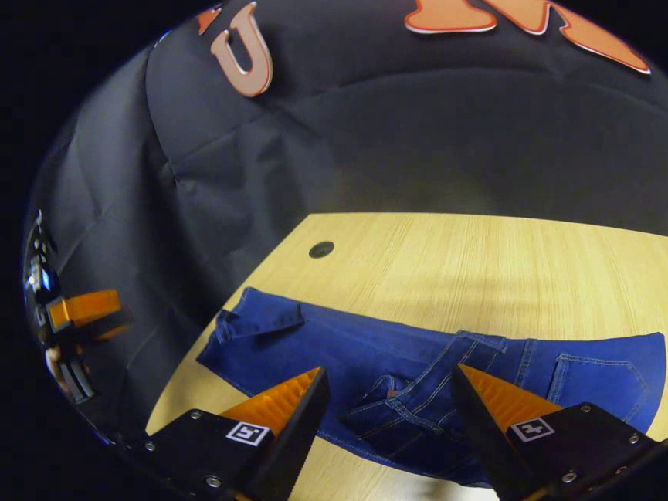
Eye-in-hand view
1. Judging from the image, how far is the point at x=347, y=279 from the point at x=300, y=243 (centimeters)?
20.4 centimeters
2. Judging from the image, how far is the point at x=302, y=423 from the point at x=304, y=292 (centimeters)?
33.4 centimeters
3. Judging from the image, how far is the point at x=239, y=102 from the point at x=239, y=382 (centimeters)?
61.2 centimeters
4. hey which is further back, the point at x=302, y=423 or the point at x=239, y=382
the point at x=239, y=382
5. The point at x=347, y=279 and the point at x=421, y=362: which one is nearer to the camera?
the point at x=421, y=362
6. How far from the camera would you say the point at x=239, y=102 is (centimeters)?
43.9 centimeters
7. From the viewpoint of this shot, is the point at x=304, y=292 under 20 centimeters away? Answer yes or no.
no
